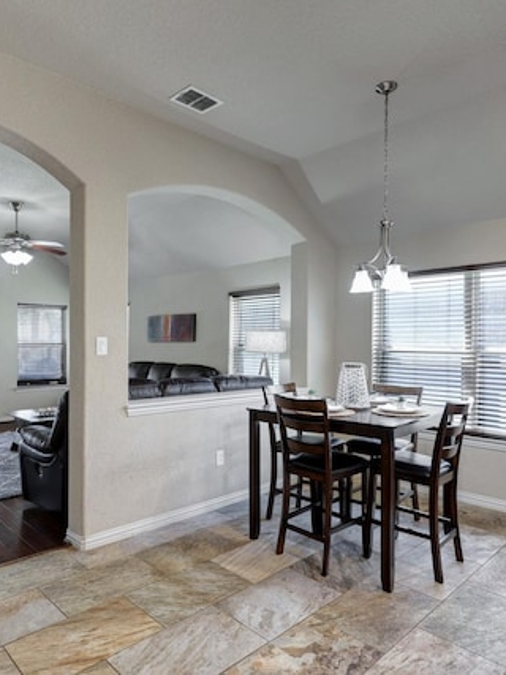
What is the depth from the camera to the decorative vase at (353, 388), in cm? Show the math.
Opposite edges: (353, 362), (353, 408)
Real span parallel to the image plane ≈ 31.1 cm
Span in the image = 408 − 362 = 46 px
Focal length ≈ 470 px
Distance from the camera = focal length × real span / span in the image = 470 × 31.1 / 46 = 317.8 cm
